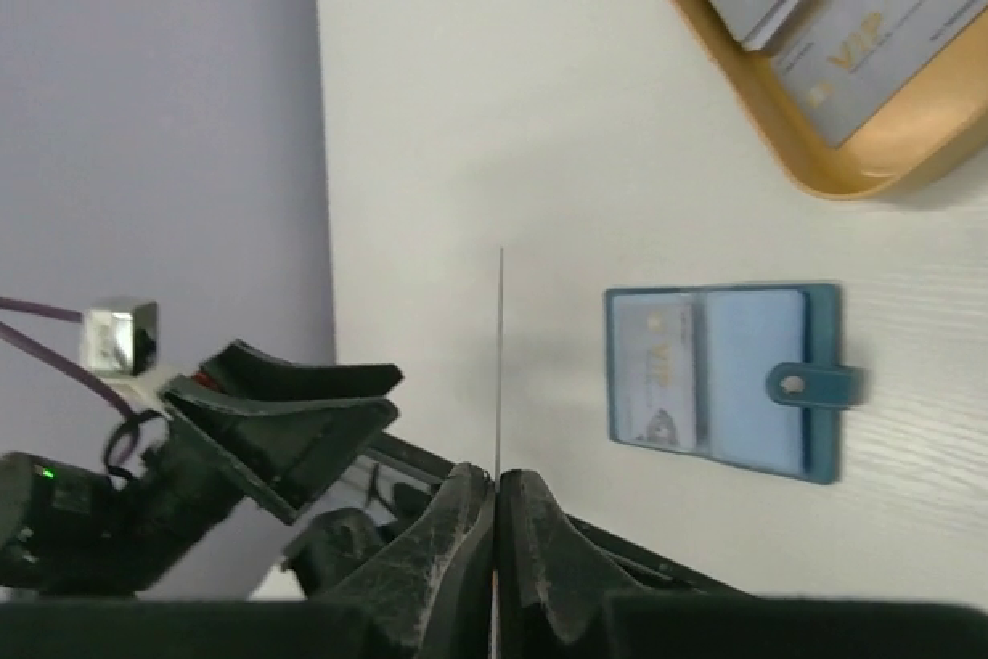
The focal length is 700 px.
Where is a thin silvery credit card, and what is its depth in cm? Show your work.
Location: (648, 317)
Endpoints: (653, 294), (656, 446)
Span in pixels = sqrt((656 - 653)**2 + (446 - 294)**2) = 152 px
Real span ~ 9.5 cm
Distance from the camera = focal length * real span / span in pixels = 700 * 9.5 / 152 = 43.8 cm
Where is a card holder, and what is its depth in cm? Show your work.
Location: (733, 386)
Endpoints: (732, 285), (732, 465)
Span in pixels = 465 - 285 = 180 px
Real span ~ 10.1 cm
Distance from the camera = focal length * real span / span in pixels = 700 * 10.1 / 180 = 39.3 cm
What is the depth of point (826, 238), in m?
0.34
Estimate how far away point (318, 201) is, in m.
0.85
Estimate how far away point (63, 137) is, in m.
0.68
